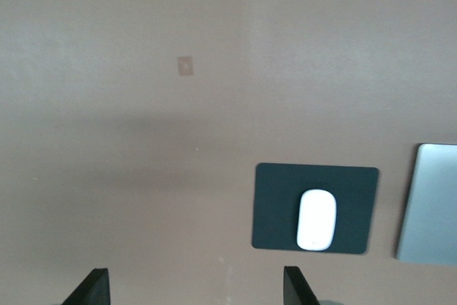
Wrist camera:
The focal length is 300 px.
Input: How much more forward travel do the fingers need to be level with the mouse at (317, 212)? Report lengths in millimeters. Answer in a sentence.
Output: Ignoring sideways offset, the mouse at (317, 212) is ahead of the fingertips along the tool axis by 330 millimetres.
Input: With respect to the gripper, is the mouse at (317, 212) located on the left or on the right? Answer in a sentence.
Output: The mouse at (317, 212) is positioned to the gripper's right.
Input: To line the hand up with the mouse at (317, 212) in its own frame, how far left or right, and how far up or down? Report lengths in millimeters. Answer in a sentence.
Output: In the tool frame, pointing the fingers straight at the mouse at (317, 212) calls for a shift of 181 millimetres right and 55 millimetres down.
